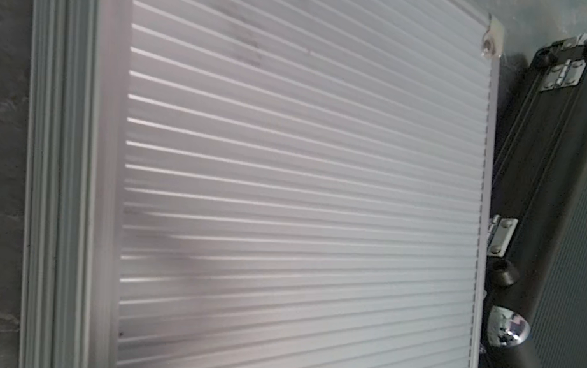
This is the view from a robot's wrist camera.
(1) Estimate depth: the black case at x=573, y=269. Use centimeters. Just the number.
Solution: 32.4
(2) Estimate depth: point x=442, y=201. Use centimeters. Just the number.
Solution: 19.8
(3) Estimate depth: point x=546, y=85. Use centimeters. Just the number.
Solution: 41.3
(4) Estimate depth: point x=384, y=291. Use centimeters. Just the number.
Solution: 16.6
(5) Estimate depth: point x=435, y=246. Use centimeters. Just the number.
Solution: 19.5
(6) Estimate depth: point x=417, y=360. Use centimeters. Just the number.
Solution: 18.4
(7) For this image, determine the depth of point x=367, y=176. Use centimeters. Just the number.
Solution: 15.8
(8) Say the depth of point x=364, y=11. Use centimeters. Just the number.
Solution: 15.9
